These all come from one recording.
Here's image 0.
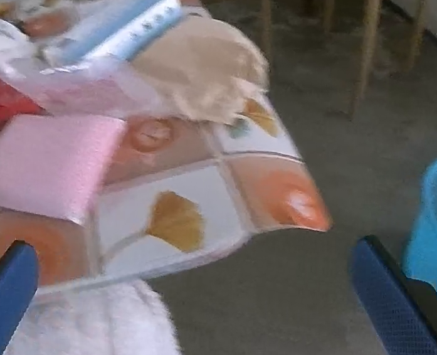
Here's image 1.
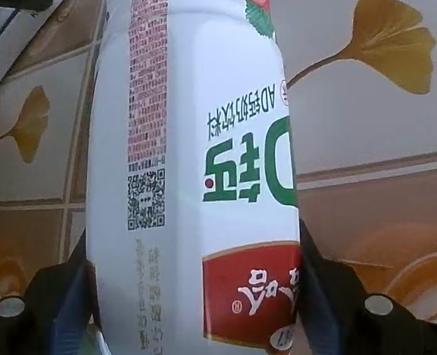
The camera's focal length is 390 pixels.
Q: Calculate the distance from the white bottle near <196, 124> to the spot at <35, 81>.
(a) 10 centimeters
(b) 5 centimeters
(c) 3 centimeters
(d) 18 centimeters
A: (d) 18 centimeters
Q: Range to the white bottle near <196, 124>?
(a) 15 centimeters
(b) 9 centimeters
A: (b) 9 centimeters
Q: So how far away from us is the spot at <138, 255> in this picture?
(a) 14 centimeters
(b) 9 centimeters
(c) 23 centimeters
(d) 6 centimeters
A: (b) 9 centimeters
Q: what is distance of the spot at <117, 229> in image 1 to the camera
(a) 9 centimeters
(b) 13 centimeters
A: (a) 9 centimeters
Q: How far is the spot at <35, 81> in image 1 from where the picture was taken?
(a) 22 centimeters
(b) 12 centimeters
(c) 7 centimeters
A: (a) 22 centimeters
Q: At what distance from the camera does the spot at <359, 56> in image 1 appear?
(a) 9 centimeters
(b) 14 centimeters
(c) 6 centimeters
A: (b) 14 centimeters
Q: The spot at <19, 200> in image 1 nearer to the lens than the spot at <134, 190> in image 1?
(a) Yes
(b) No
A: (b) No
